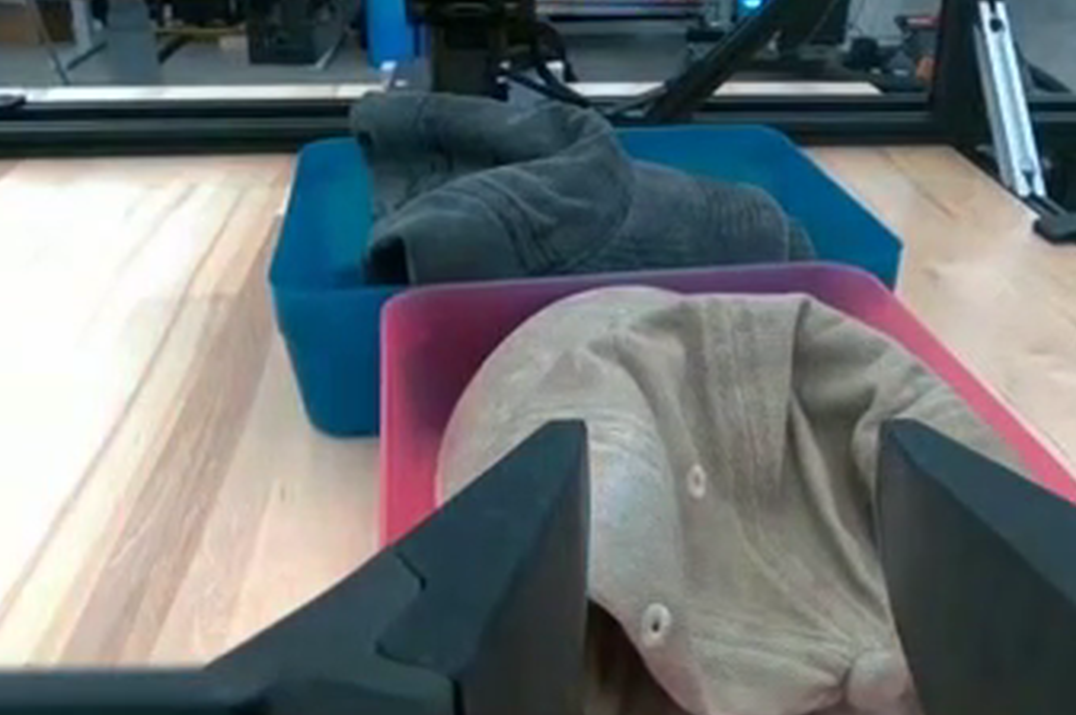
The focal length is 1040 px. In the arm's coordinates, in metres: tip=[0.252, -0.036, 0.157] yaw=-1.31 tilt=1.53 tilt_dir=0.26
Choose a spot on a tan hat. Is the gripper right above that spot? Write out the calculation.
Tan hat: pixel (758, 639)
Where the gripper would land: below the picture
Error right in the picture: about 0.018 m
Error up in the picture: about 0.087 m
Picture right, in the arm's axes = (cos(yaw), sin(yaw)) = (cos(-1.31), sin(-1.31)) = (0.258, -0.966)
Picture up, in the arm's axes = (-sin(yaw), cos(yaw)) = (0.966, 0.258)
Move = error right * picture right + error up * picture up = 0.018 * (0.258, -0.966) + 0.087 * (0.966, 0.258) = (0.089, 0.005) m
New position = tip + move = (0.252, -0.036) + (0.089, 0.005) = (0.341, -0.031) m
Distance to move = sqrt(0.089^2 + 0.005^2) = 0.089 m
Lined up (within 0.02 m)? 0.089 >= 0.02, so no
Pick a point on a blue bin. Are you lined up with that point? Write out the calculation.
Blue bin: pixel (327, 301)
Where the gripper would land: below the picture
Error right in the picture: about -0.126 m
Error up in the picture: about 0.261 m
Picture right, in the arm's axes = (cos(yaw), sin(yaw)) = (cos(-1.31), sin(-1.31)) = (0.258, -0.966)
Picture up, in the arm's axes = (-sin(yaw), cos(yaw)) = (0.966, 0.258)
Move = error right * picture right + error up * picture up = -0.126 * (0.258, -0.966) + 0.261 * (0.966, 0.258) = (0.220, 0.189) m
New position = tip + move = (0.252, -0.036) + (0.220, 0.189) = (0.472, 0.153) m
Distance to move = sqrt(0.220^2 + 0.189^2) = 0.290 m
Lined up (within 0.02 m)? 0.290 >= 0.02, so no
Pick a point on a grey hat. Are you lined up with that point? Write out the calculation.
Grey hat: pixel (512, 189)
Where the gripper would land: below the picture
Error right in the picture: about -0.062 m
Error up in the picture: about 0.306 m
Picture right, in the arm's axes = (cos(yaw), sin(yaw)) = (cos(-1.31), sin(-1.31)) = (0.258, -0.966)
Picture up, in the arm's axes = (-sin(yaw), cos(yaw)) = (0.966, 0.258)
Move = error right * picture right + error up * picture up = -0.062 * (0.258, -0.966) + 0.306 * (0.966, 0.258) = (0.280, 0.139) m
New position = tip + move = (0.252, -0.036) + (0.280, 0.139) = (0.532, 0.103) m
Distance to move = sqrt(0.280^2 + 0.139^2) = 0.313 m
Lined up (within 0.02 m)? 0.313 >= 0.02, so no
